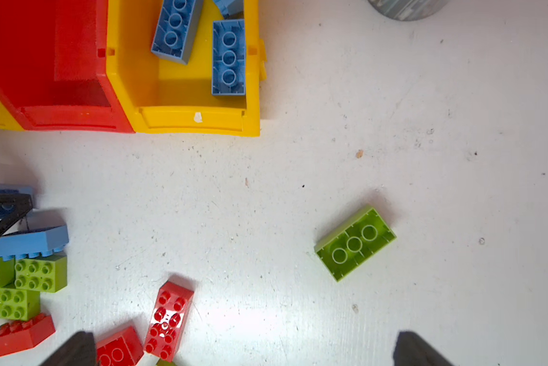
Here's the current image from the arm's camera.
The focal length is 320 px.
> In a coordinate system for this image where y increases upward, would the green brick at x=362, y=236 get a lower y value than the light blue rectangular plastic brick at x=183, y=0?
yes
> If the green brick at x=362, y=236 were exchanged with the light blue rectangular plastic brick at x=183, y=0, would the green brick at x=362, y=236 have to travel leftward in the camera's view?
yes
> If you cut the photo vertically between the green brick at x=362, y=236 and the light blue rectangular plastic brick at x=183, y=0, would the light blue rectangular plastic brick at x=183, y=0 be on the left-hand piece?
yes
